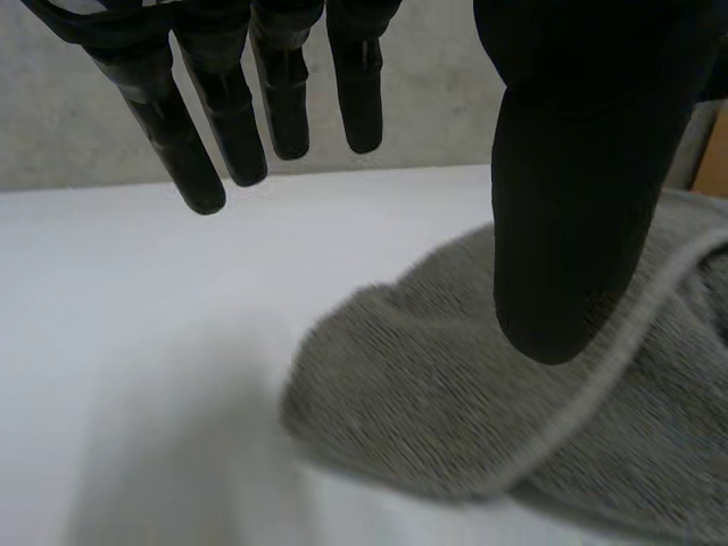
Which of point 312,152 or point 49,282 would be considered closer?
point 49,282

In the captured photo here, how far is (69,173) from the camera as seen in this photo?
2.055ft

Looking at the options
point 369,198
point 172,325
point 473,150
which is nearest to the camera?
point 172,325

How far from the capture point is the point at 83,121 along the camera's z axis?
1.995ft

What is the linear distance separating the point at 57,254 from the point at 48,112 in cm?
26.2

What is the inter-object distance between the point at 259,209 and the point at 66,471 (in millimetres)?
418

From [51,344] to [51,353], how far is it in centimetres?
1.2

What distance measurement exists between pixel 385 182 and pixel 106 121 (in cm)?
42.4

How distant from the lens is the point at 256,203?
0.631 meters

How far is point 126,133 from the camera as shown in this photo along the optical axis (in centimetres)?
63.5

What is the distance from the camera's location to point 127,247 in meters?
0.477

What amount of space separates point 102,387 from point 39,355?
6.2 centimetres

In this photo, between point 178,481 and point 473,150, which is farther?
point 473,150

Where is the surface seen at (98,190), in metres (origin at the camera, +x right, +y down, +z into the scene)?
(-0.381, -0.123, 0.633)

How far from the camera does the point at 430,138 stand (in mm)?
838

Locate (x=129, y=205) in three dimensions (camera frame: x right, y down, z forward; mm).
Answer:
(-312, -95, 586)

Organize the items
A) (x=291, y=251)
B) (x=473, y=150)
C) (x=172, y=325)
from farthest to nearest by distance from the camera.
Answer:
(x=473, y=150)
(x=291, y=251)
(x=172, y=325)

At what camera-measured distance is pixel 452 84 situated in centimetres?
81.2

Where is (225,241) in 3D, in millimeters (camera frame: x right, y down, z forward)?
(-157, -40, 504)

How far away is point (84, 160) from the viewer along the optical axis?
627 millimetres

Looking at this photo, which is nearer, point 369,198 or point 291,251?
point 291,251

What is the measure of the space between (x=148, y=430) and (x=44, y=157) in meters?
0.529

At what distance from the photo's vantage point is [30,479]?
0.229m
